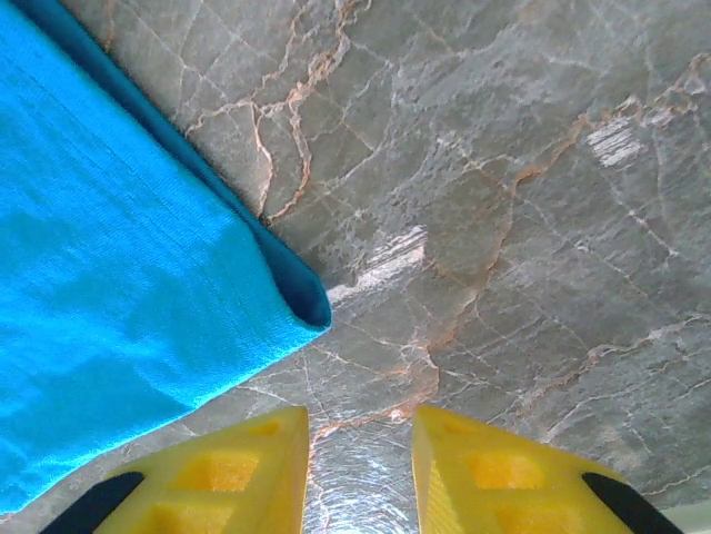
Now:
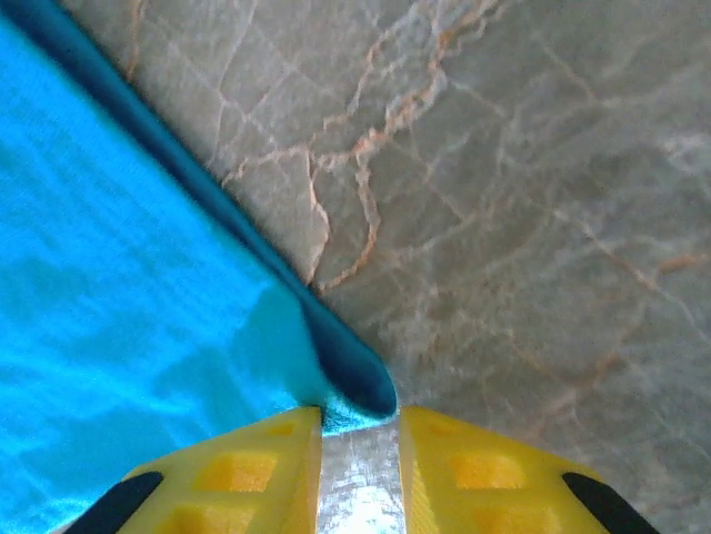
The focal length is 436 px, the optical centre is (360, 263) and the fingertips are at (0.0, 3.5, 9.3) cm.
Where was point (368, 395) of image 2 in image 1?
[310, 312]
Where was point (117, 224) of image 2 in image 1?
[97, 174]
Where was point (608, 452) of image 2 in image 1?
[507, 344]
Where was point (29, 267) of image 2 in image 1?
[15, 222]
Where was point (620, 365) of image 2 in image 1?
[503, 264]
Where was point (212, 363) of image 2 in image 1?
[180, 301]
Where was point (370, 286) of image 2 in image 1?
[308, 214]
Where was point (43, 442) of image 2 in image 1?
[23, 403]
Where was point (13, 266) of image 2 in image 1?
[2, 223]
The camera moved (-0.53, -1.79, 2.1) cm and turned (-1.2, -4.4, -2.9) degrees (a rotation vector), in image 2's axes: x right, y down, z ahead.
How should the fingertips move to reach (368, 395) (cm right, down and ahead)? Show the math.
Same point in image 1: (310, 312)
Lens distortion: small
With the camera's turn undone = (310, 312) rotated by (1.2, 4.4, 2.9) degrees = (342, 301)
Parallax in y = 301 - 395 = -94 px
Pixels from centre = 301 - 263 = 38 px
Depth = (focal length · move down - pixels from centre · move ahead) / parallax = (436 · (-1.79) - 38 · 2.1) / (-94) = (-780.44 - 79.8) / (-94) = -860.24 / (-94) = 9.2 cm
Right of the camera = (x - centre x) · depth / focal length = (368 - 360) · 9.2 / 436 = 0.2 cm
Down from the camera = (y - centre y) · depth / focal length = (395 - 263) · 9.2 / 436 = 2.8 cm
Offset = (right, down, depth) - fingertips = (0.2, 2.8, 9.2) - (0.0, 3.5, 9.3) = (0.2, -0.7, -0.1) cm
If I closed now, would that point be between the fingertips? yes
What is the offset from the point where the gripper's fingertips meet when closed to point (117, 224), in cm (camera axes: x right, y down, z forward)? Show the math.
Same point in image 1: (97, 174)
Lens distortion: small
With the camera's turn undone = (97, 174) rotated by (1.2, 4.4, 2.9) degrees = (144, 156)
Parallax in y = 156 - 224 = -68 px
Pixels from centre = 156 - 263 = -107 px
Depth = (focal length · move down - pixels from centre · move ahead) / parallax = (436 · (-1.79) - (-107) · 2.1) / (-68) = (-780.44 - (-224.7)) / (-68) = -555.74 / (-68) = 8.2 cm
Right of the camera = (x - centre x) · depth / focal length = (117 - 360) · 8.2 / 436 = -4.6 cm
Down from the camera = (y - centre y) · depth / focal length = (224 - 263) · 8.2 / 436 = -0.7 cm
Offset = (right, down, depth) - fingertips = (-4.6, -0.7, 8.2) - (0.0, 3.5, 9.3) = (-4.6, -4.2, -1.1) cm
If I closed now, would that point be between the fingertips? no
